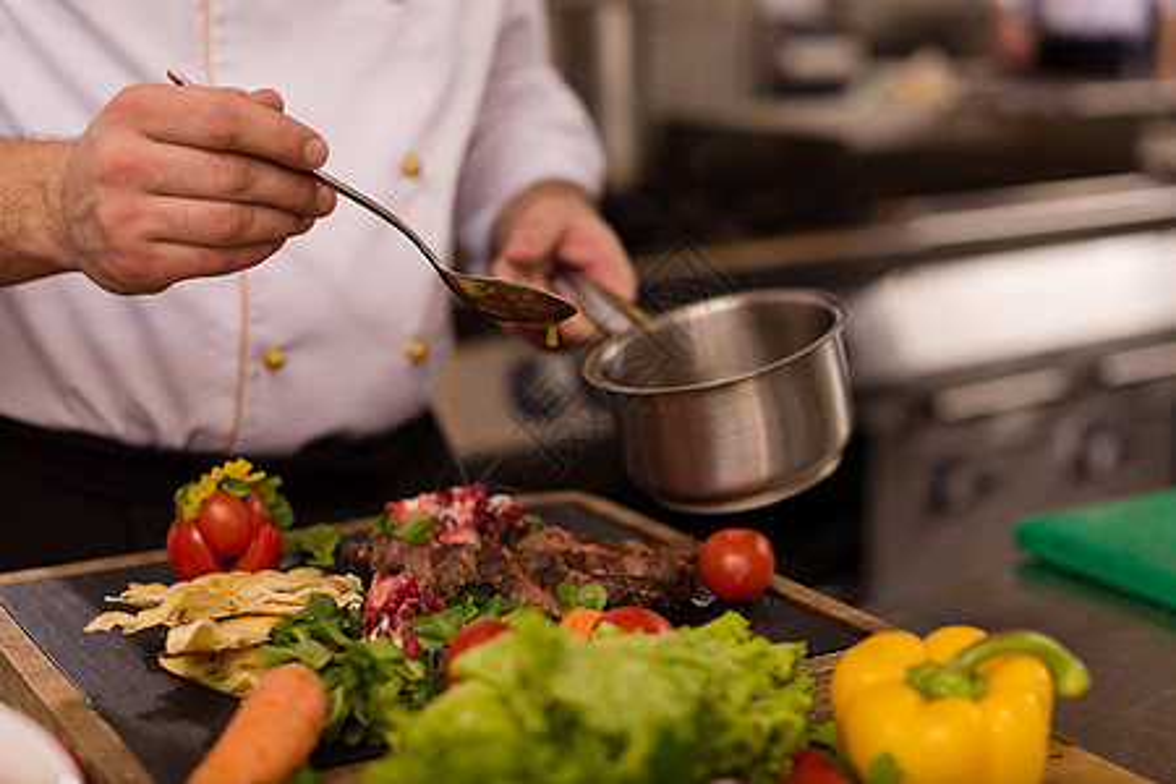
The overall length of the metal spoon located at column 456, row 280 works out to 7.9 inches.
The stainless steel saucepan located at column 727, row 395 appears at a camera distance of 37.8 inches.
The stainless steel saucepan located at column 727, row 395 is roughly 4.5 inches across.
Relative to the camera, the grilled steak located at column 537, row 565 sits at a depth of 38.6 inches.
